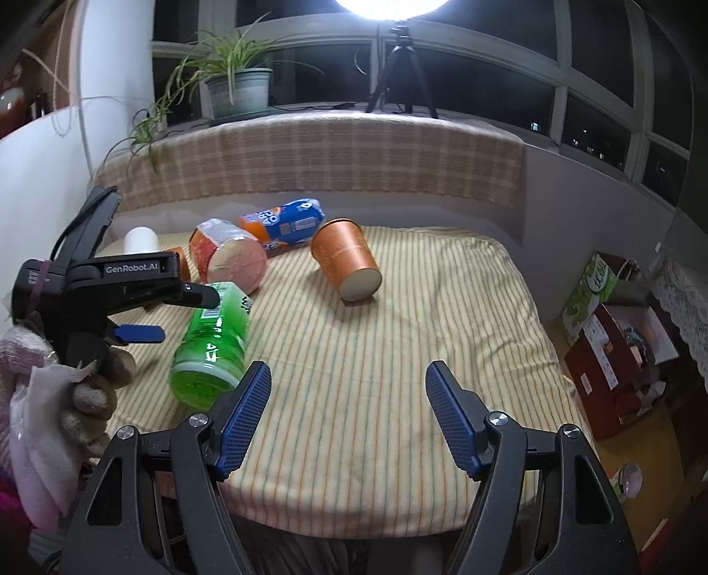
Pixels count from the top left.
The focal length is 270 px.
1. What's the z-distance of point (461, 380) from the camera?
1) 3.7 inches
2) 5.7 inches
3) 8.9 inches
3
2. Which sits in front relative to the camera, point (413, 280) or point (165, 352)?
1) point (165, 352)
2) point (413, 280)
1
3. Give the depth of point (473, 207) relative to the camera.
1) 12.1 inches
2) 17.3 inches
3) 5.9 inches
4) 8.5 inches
2
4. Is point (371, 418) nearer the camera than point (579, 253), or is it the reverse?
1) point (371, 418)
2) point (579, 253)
1
